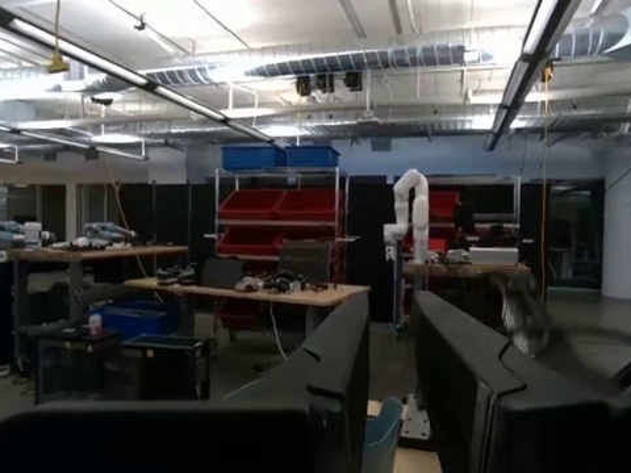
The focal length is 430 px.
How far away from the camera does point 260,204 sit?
12.036ft

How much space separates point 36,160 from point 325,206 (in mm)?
4030

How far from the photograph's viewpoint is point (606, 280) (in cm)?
454.0

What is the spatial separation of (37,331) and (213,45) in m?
2.773

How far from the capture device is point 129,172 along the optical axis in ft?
17.930

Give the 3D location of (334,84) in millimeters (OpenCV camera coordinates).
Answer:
(197, -1511, 4240)

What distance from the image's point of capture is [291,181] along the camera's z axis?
3.742 m

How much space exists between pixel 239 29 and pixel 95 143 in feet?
9.054

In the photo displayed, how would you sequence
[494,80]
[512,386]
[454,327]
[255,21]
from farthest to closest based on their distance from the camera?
[494,80] → [255,21] → [454,327] → [512,386]

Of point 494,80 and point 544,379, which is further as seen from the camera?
point 494,80

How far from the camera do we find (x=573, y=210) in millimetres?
4664

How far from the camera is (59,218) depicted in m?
5.317

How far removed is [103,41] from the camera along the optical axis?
400.9 cm

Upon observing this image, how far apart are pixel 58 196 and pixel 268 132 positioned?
8.782ft

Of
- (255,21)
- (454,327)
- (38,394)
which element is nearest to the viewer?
(454,327)

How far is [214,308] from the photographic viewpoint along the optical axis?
3640 mm

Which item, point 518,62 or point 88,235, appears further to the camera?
point 88,235

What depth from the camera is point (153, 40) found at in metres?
3.943

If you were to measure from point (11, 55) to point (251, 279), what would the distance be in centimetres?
347.9

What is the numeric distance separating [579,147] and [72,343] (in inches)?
202.64

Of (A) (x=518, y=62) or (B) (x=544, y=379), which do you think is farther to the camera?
(A) (x=518, y=62)

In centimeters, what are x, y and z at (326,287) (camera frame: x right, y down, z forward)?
(8.8, 37.3, 313.5)

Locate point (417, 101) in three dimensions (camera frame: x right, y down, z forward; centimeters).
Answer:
(108.3, -142.6, 443.9)
